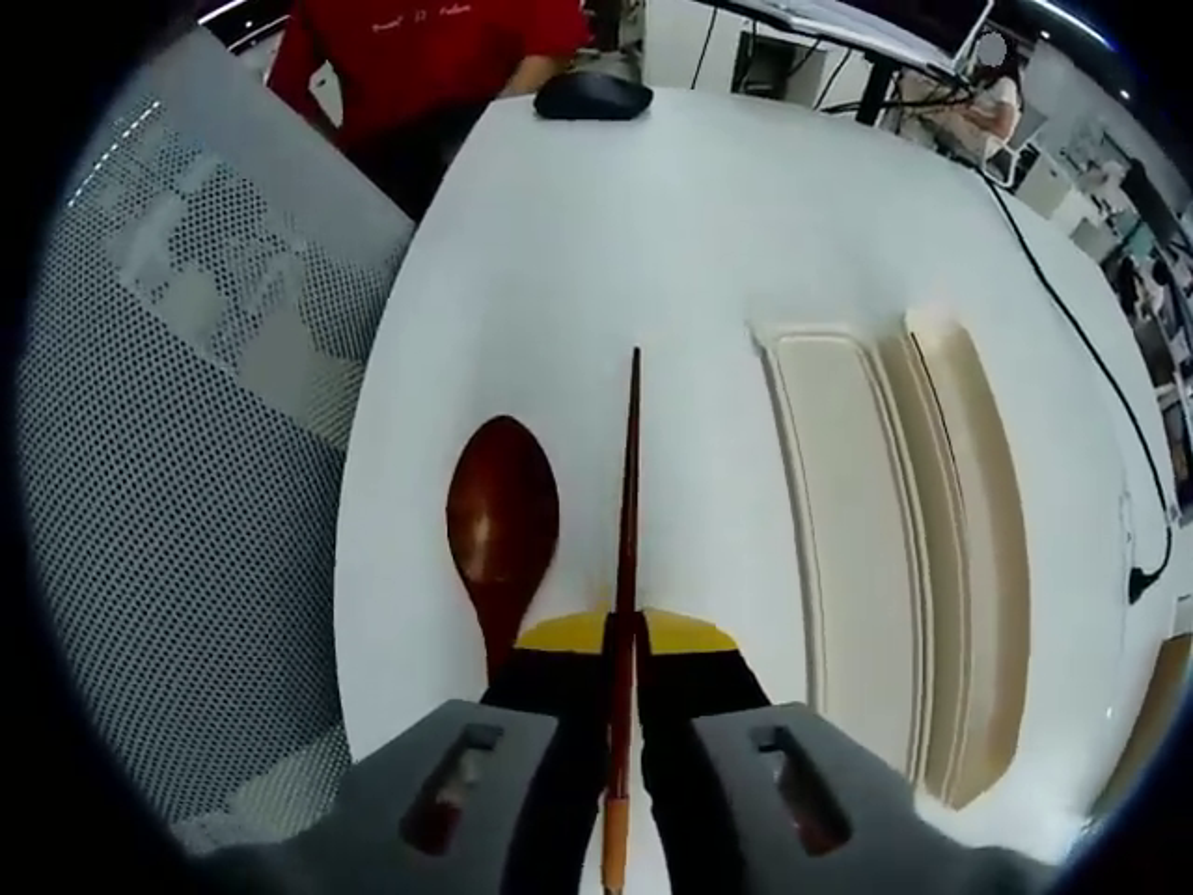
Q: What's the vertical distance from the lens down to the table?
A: 0.136 m
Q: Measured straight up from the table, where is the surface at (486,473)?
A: 0.016 m
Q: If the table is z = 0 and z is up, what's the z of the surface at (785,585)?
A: 0.000 m
